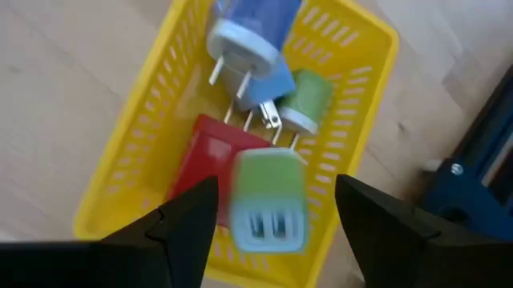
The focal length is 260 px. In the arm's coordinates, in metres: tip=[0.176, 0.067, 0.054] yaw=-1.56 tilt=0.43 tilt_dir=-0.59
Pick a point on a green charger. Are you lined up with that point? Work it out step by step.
Green charger: pixel (272, 202)
Going straight down, the gripper lands at: (280, 185)
Gap right in the picture ≈ -0.004 m
Gap up in the picture ≈ -0.006 m
Picture right, in the arm's axes = (cos(yaw), sin(yaw)) = (cos(-1.56), sin(-1.56)) = (0.011, -1.000)
Picture up, in the arm's axes = (-sin(yaw), cos(yaw)) = (1.000, 0.011)
Move = gap right × picture right + gap up × picture up = -0.004 × (0.011, -1.000) + (-0.006) × (1.000, 0.011) = (-0.006, 0.004) m
Target = tip + move = (0.176, 0.067) + (-0.006, 0.004) = (0.170, 0.071) m
Length of the move = √((-0.006)² + 0.004²) = 0.007 m
Lined up (within 0.02 m)? 0.007 < 0.02, so yes
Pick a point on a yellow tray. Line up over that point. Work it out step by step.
Yellow tray: pixel (357, 48)
Going straight down, the gripper lands at: (280, 185)
Gap right in the picture ≈ 0.061 m
Gap up in the picture ≈ 0.074 m
Picture right, in the arm's axes = (cos(yaw), sin(yaw)) = (cos(-1.56), sin(-1.56)) = (0.011, -1.000)
Picture up, in the arm's axes = (-sin(yaw), cos(yaw)) = (1.000, 0.011)
Move = gap right × picture right + gap up × picture up = 0.061 × (0.011, -1.000) + 0.074 × (1.000, 0.011) = (0.075, -0.060) m
Target = tip + move = (0.176, 0.067) + (0.075, -0.060) = (0.251, 0.007) m
Length of the move = √(0.075² + (-0.060)²) = 0.096 m
Lined up before the move (within 0.02 m)? 0.096 ≥ 0.02, so no
